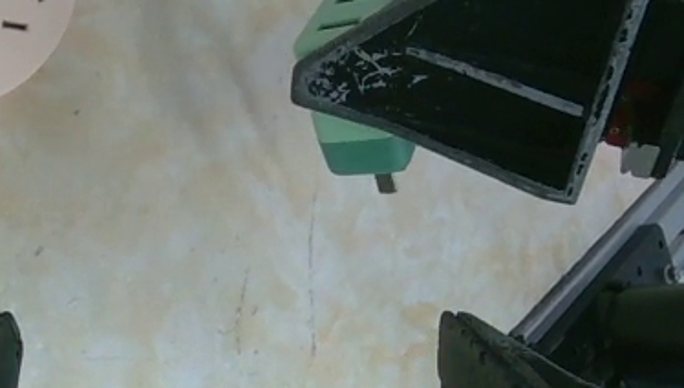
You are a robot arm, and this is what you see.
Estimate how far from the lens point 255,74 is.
About 12.4 inches from the camera.
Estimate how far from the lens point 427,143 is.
About 8.3 inches from the camera.
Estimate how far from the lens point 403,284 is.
About 14.6 inches from the camera.
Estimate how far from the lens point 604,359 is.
About 18.4 inches from the camera.
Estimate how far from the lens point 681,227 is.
About 23.9 inches from the camera.
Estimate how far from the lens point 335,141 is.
About 9.3 inches from the camera.
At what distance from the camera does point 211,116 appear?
It's 11.7 inches away.
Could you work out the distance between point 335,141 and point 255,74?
Around 3.6 inches, point to point.
